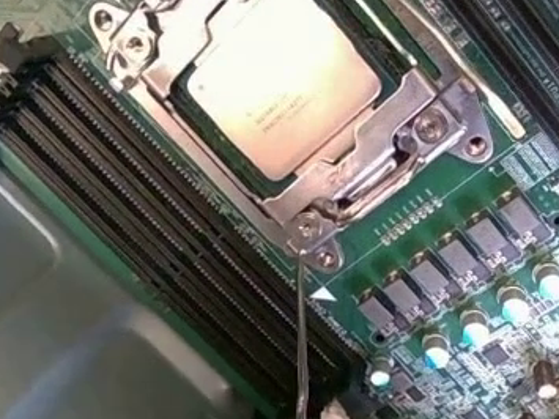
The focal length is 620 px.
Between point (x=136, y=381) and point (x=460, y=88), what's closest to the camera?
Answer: point (x=460, y=88)
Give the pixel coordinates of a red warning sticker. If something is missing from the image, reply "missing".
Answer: missing
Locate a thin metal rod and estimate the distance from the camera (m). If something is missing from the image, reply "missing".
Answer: (x=301, y=347), 0.202 m
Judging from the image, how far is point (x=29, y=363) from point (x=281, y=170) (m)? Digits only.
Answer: 0.090
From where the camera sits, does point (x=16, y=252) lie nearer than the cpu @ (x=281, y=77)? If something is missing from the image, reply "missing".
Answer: No.
